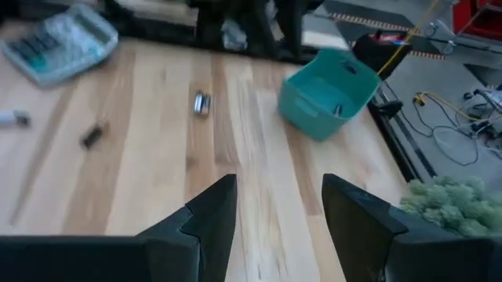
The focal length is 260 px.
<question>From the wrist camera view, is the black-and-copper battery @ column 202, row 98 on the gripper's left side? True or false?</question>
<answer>True</answer>
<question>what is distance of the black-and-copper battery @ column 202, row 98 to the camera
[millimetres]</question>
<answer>Close to 448 mm.</answer>
